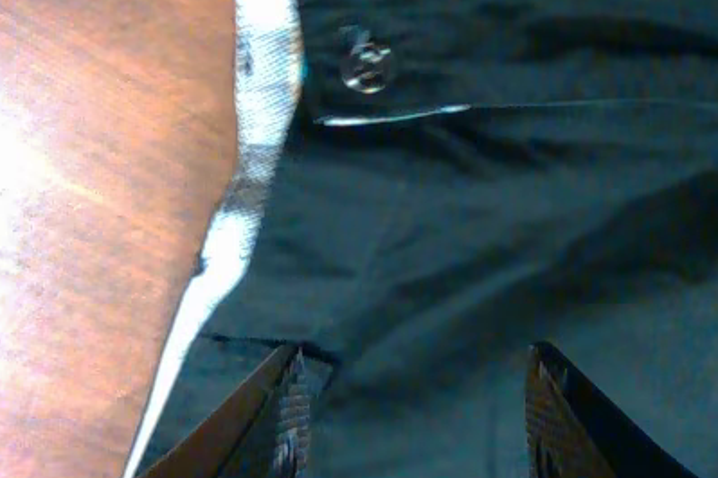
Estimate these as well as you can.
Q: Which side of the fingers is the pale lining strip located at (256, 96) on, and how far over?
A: Probably 5.4 cm to the left.
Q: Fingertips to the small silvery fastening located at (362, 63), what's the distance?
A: It measures 11.9 cm.
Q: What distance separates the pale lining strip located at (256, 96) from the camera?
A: Looks like 19.2 cm.
